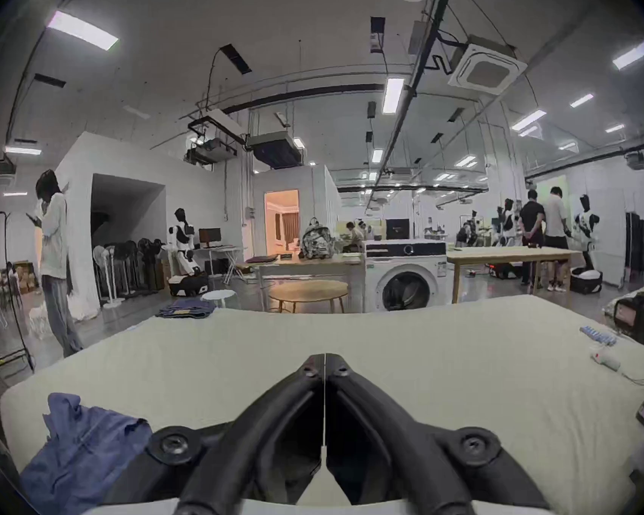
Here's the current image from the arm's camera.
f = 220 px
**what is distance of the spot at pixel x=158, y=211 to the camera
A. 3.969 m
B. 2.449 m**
A. 3.969 m

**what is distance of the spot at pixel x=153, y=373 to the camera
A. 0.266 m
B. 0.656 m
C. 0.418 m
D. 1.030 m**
C. 0.418 m

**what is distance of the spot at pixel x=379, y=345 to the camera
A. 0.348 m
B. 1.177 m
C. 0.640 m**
C. 0.640 m

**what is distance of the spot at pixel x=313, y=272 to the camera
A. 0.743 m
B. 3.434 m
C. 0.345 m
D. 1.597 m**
D. 1.597 m

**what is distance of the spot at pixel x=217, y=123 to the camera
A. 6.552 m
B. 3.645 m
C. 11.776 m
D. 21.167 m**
B. 3.645 m

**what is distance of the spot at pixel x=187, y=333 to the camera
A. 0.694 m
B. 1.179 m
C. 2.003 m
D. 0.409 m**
A. 0.694 m

